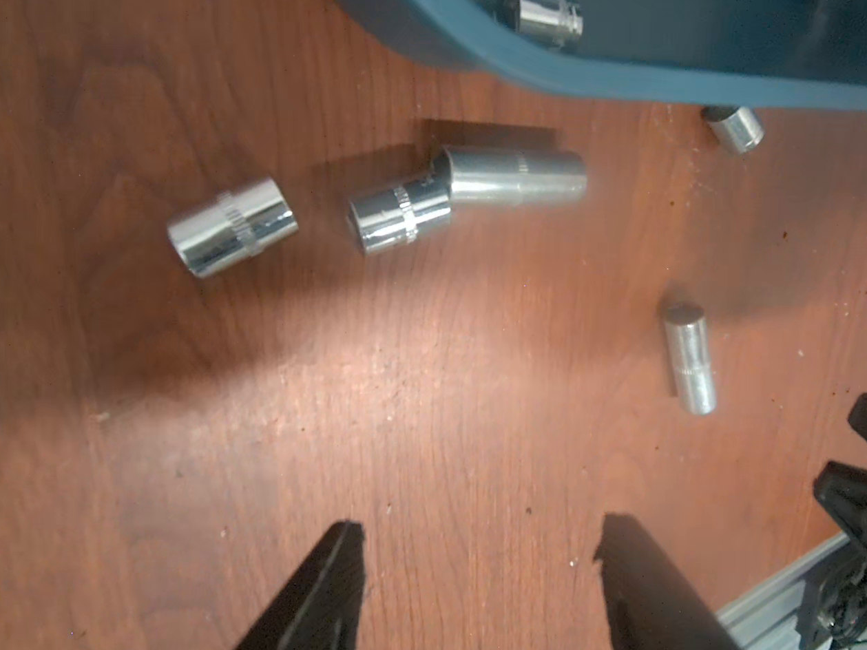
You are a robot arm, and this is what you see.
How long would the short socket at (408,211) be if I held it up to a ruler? 2.6 cm
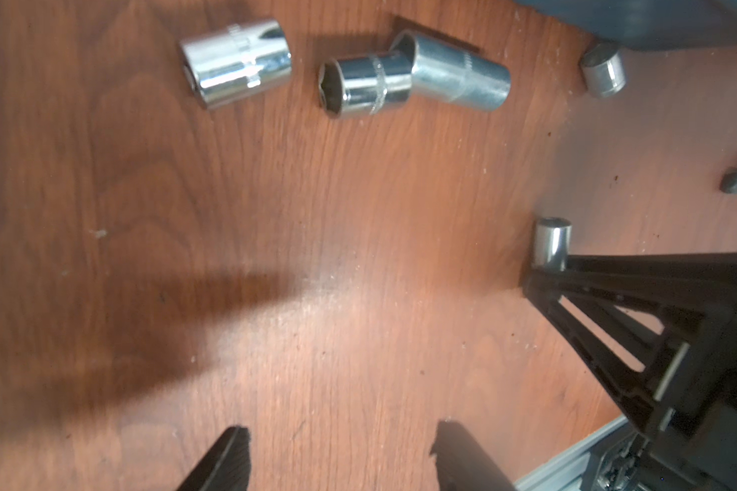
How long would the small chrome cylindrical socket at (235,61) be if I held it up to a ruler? 2.6 cm
